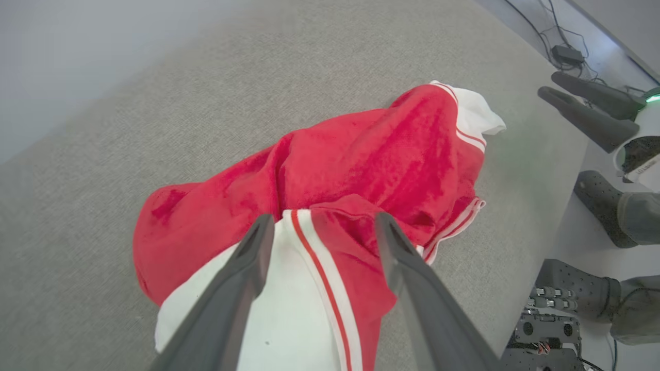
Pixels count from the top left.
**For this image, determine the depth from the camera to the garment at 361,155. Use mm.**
223 mm.

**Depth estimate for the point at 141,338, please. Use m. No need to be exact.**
0.19 m.

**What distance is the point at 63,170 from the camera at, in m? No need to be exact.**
0.22 m.

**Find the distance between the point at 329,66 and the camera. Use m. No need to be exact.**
0.31 m.

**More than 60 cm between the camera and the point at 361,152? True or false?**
False.

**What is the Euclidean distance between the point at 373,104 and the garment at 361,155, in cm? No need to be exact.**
11 cm.

